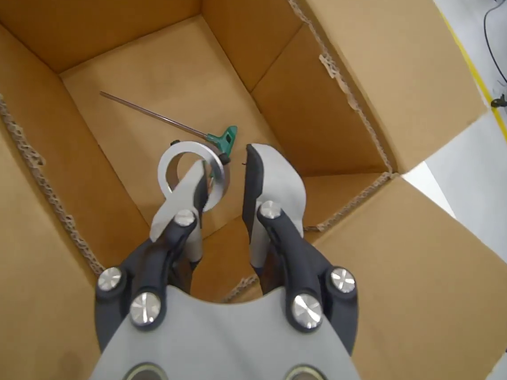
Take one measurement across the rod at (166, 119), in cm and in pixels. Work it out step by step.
Actual size: about 14.9 cm
Endpoints: (99, 91), (206, 137)
Apparent size = sqrt((206 - 99)^2 + (137 - 91)^2) = 116 px
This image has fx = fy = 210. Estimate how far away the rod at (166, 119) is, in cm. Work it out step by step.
Depth = focal length * actual size / apparent size = 210 * 14.9 / 116 = 27.0 cm
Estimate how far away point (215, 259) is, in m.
0.21
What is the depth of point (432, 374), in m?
0.11
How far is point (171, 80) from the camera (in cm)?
29.1
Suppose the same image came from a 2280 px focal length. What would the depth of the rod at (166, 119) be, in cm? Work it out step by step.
Depth = focal length * actual size / apparent size = 2280 * 14.9 / 116 = 292.9 cm
